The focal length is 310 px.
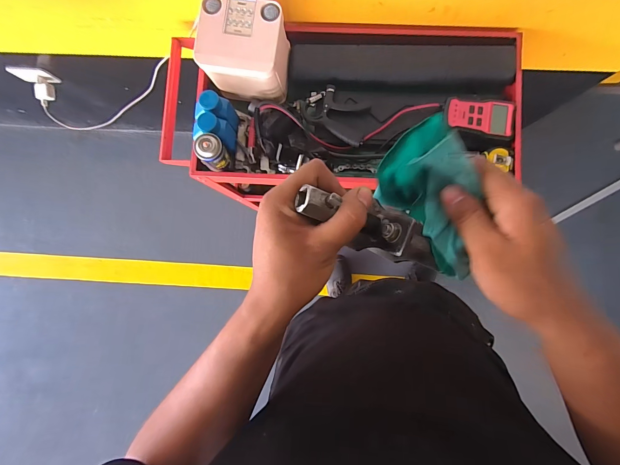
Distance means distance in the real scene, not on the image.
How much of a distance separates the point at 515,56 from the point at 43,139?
1.87 meters

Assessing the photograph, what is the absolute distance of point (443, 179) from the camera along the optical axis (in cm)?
24.4

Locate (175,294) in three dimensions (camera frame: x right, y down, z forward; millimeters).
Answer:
(-668, 307, 1591)

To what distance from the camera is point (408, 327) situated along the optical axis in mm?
400

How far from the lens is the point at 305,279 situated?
0.23m

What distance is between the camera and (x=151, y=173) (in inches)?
61.12

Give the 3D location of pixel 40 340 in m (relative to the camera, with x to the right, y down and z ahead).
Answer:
(-1.259, 0.504, 1.522)

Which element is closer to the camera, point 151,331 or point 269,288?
point 269,288

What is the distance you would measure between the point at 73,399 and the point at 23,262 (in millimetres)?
705

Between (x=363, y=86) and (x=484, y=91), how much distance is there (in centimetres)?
27.6

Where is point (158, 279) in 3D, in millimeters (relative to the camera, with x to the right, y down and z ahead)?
(-735, 230, 1562)

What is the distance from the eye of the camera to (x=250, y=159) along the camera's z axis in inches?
27.10

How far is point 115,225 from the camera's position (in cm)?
153.3

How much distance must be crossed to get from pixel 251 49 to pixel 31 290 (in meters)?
1.59

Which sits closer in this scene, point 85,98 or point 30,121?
point 85,98

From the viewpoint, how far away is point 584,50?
2.320ft

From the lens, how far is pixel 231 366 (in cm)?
26.6

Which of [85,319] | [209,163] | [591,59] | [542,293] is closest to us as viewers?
[542,293]

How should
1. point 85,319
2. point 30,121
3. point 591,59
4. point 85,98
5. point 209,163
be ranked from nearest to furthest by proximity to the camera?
point 209,163 < point 591,59 < point 85,98 < point 30,121 < point 85,319

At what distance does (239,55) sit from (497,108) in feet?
1.74

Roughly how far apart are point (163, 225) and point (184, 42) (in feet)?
3.55

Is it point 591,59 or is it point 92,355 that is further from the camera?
point 92,355

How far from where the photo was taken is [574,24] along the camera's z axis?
676 millimetres
